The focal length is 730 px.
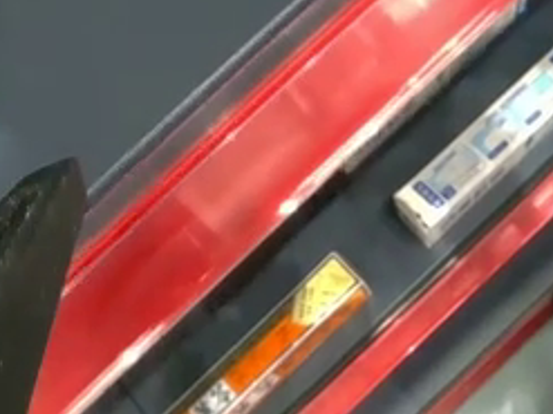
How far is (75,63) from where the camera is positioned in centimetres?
22.2

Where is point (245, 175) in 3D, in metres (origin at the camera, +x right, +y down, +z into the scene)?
(-0.009, -0.009, 0.218)

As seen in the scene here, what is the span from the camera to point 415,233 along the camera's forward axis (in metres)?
0.604

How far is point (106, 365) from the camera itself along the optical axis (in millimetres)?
224

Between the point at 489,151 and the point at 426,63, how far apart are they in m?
0.357

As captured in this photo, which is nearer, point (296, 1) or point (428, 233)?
point (296, 1)

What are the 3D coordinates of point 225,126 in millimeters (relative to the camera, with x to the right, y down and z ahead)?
(-14, -23, 209)

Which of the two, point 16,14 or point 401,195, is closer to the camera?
point 16,14

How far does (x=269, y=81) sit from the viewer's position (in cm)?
20.9

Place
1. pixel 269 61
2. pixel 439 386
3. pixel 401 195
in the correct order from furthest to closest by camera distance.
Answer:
1. pixel 439 386
2. pixel 401 195
3. pixel 269 61

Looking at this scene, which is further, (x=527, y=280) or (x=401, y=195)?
(x=527, y=280)

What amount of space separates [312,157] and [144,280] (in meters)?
0.063

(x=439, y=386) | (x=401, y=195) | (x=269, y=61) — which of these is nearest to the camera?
(x=269, y=61)

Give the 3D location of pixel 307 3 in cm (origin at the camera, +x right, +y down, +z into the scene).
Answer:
(0.9, -5.8, 20.9)

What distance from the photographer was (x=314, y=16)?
210 mm

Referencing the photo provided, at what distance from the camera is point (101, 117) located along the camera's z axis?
0.213 metres

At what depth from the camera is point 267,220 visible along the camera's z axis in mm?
228

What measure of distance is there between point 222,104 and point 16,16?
78mm

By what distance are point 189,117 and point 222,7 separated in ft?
0.115

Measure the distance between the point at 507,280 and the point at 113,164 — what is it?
0.846 m

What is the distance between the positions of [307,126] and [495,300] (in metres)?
0.809

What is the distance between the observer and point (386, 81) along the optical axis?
22.6 cm

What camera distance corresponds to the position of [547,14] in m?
0.635
